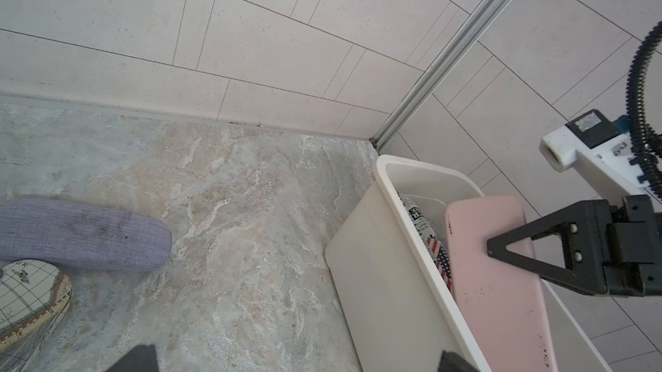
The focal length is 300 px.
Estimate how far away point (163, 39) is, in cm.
43.9
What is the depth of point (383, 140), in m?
0.807
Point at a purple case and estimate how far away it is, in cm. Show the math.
Pixel: (75, 233)
Opposite edges: (72, 268), (81, 201)
Size in pixels = √((81 - 72)² + (268 - 201)²) = 68 px
True size ≈ 6.4 cm
Distance from the camera = focal length · true size / size in pixels = 300 · 6.4 / 68 = 28.2 cm
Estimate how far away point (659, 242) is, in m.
0.229
